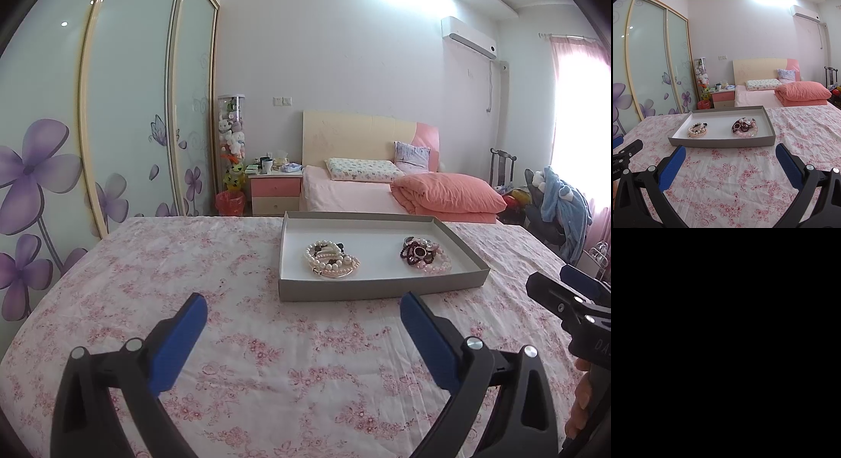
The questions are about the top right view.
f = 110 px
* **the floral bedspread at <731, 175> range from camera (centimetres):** 21
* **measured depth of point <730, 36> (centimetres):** 186
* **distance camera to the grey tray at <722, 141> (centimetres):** 28
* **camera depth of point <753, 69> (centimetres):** 204
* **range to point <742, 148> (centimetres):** 28
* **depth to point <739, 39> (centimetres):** 186
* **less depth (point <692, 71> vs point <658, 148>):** point <658, 148>
